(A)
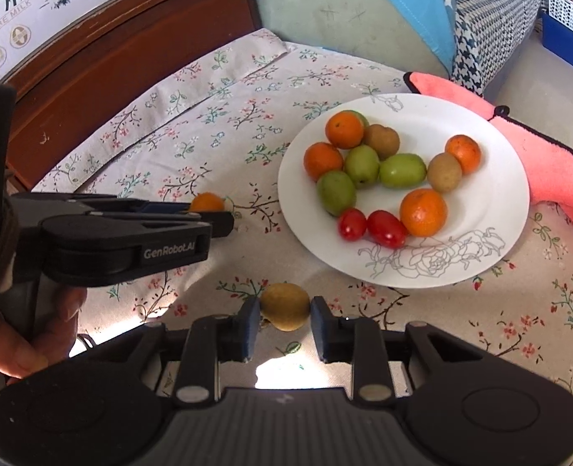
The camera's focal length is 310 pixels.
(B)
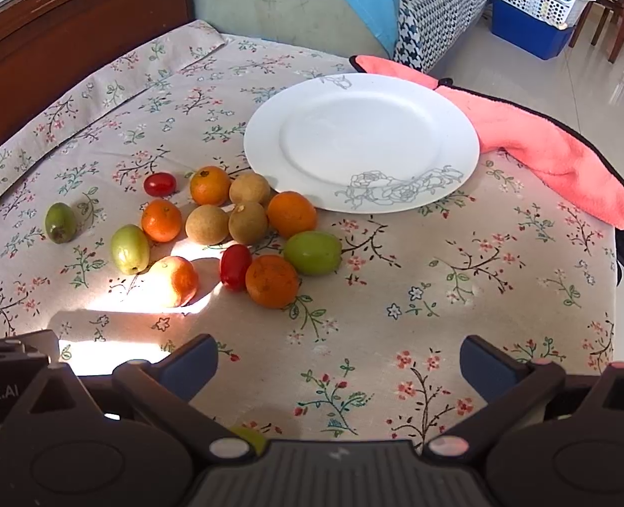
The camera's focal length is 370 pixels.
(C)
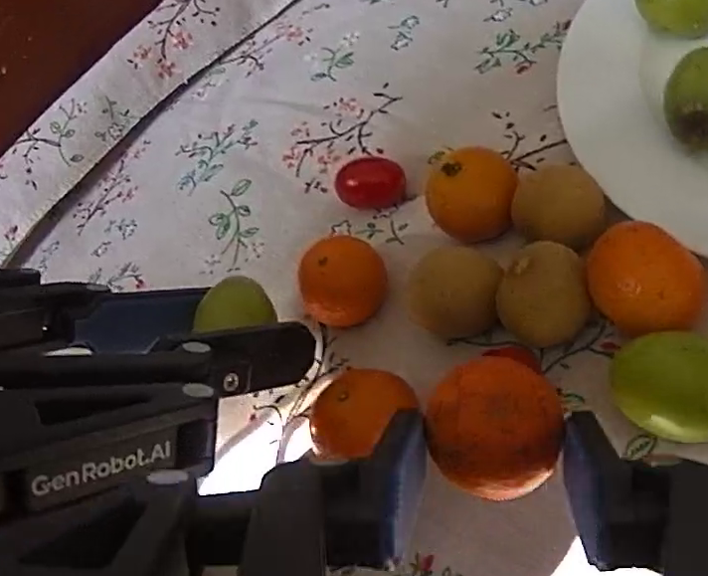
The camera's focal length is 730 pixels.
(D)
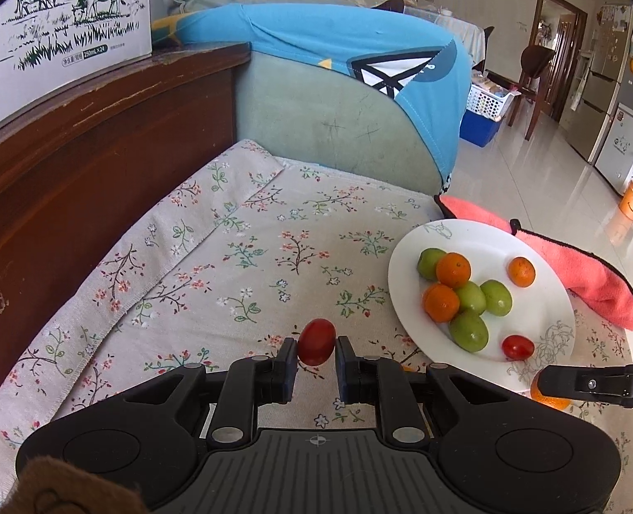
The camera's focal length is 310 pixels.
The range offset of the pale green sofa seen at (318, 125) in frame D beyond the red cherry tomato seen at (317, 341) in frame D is 10.3 inches.
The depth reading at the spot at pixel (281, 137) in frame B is 12.6 inches.
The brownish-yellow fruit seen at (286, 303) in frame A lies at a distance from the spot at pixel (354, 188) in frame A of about 4.4 inches.
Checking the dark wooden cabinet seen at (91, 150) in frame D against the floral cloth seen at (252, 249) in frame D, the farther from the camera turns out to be the floral cloth.
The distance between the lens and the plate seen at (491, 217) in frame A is 7.3 inches.
